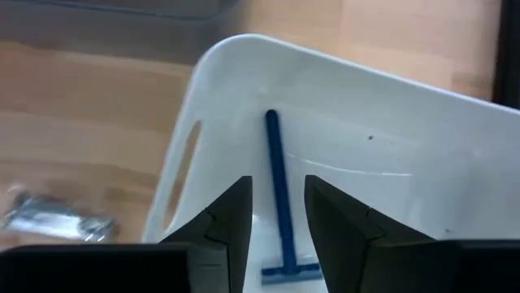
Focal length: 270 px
whats the distance gripper tips -> the blue razor at (276, 191)
(Unit: cm)
8.1 centimeters.
